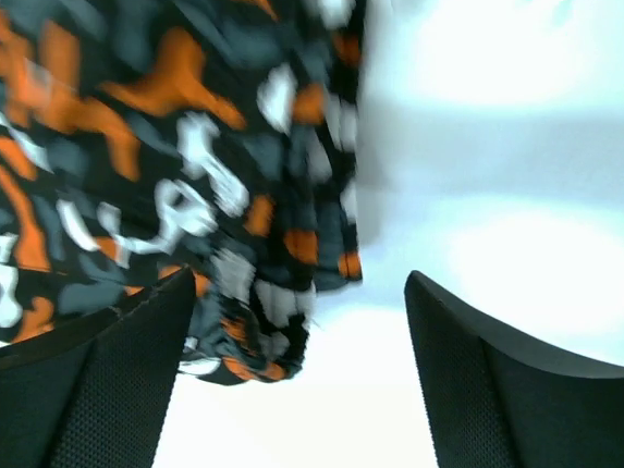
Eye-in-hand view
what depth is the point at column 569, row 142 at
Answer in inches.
6.2
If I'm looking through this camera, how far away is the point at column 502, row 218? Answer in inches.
6.9
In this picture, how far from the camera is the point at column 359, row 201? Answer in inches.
7.4
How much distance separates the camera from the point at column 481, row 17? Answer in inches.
5.9
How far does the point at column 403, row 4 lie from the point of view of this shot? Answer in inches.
6.0
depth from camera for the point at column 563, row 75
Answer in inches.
5.9
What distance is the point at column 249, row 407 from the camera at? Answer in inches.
10.3
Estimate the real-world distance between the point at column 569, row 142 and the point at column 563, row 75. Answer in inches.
1.0
